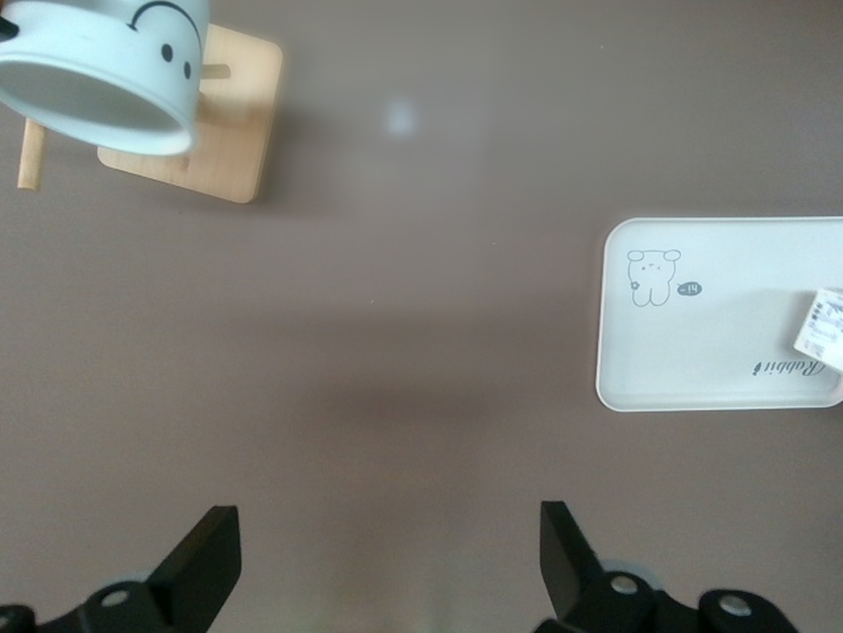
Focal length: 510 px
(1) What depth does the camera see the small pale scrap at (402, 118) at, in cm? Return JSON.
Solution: {"result_cm": 52.1}
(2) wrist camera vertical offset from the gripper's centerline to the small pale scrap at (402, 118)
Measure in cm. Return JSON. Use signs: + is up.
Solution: {"up_cm": 23.9}
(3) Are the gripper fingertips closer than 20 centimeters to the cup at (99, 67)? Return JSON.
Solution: {"result": false}
